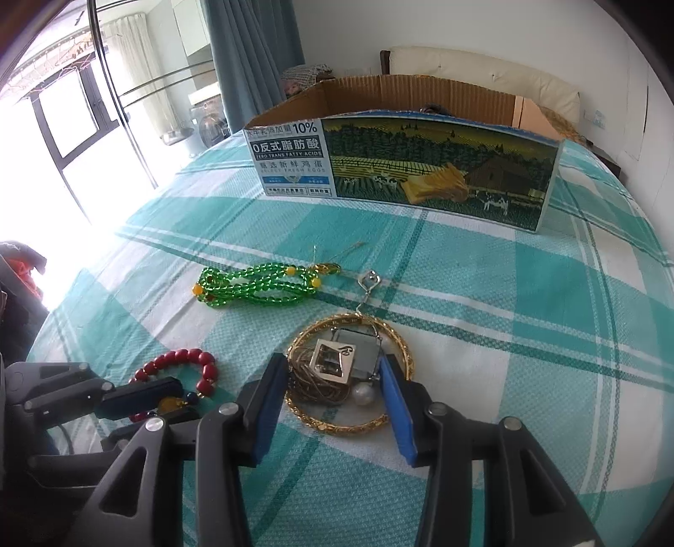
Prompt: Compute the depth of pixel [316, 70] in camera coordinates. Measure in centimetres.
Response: Pixel [316, 70] has a depth from the camera of 166.1 cm.

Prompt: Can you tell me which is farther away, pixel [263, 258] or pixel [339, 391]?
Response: Comparing pixel [339, 391] and pixel [263, 258], the more distant object is pixel [263, 258].

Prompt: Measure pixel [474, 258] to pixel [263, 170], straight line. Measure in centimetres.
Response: The 3D distance between pixel [474, 258] and pixel [263, 170] comes to 20.9 cm.

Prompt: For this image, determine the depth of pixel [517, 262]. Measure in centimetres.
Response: The camera is separated from pixel [517, 262] by 15.3 cm.

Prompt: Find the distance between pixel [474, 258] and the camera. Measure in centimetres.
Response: The camera is separated from pixel [474, 258] by 16.2 cm.

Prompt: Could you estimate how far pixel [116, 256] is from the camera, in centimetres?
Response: Seen from the camera, pixel [116, 256] lies at a depth of 26.1 cm.

